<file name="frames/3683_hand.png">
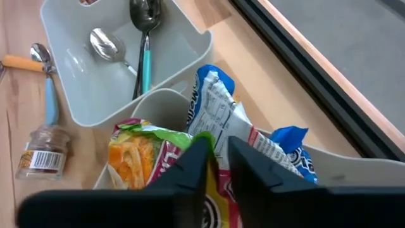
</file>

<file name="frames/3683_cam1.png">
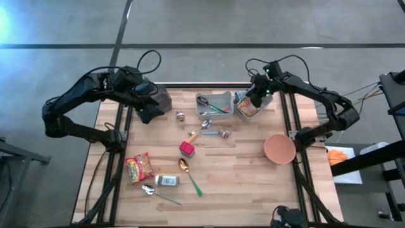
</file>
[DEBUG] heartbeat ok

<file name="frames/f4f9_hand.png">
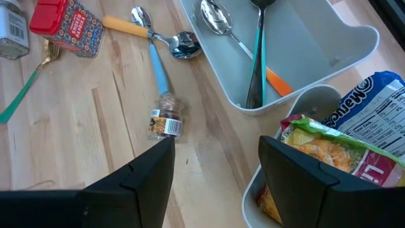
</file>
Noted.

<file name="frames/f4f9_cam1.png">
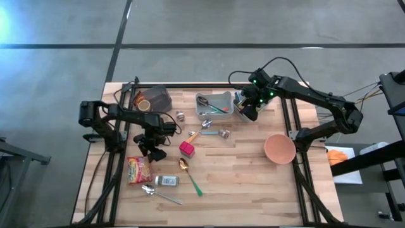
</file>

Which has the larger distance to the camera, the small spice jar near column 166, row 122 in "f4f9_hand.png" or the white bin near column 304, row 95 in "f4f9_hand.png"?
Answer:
the small spice jar
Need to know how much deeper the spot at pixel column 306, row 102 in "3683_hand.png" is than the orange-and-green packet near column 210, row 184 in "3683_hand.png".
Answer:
0.118 m
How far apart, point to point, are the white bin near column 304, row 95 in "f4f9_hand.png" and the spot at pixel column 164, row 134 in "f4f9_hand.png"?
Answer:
0.155 m
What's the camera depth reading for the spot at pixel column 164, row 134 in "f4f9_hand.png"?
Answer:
0.245 m
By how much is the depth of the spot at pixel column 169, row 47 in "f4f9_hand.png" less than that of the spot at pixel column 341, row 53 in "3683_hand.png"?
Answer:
0.792 m
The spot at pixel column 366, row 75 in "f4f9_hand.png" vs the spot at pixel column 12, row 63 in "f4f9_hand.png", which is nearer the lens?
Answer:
the spot at pixel column 366, row 75 in "f4f9_hand.png"
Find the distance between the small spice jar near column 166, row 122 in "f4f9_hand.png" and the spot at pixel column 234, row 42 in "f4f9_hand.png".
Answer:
0.142 m
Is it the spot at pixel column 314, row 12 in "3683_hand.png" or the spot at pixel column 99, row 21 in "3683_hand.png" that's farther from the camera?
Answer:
the spot at pixel column 314, row 12 in "3683_hand.png"
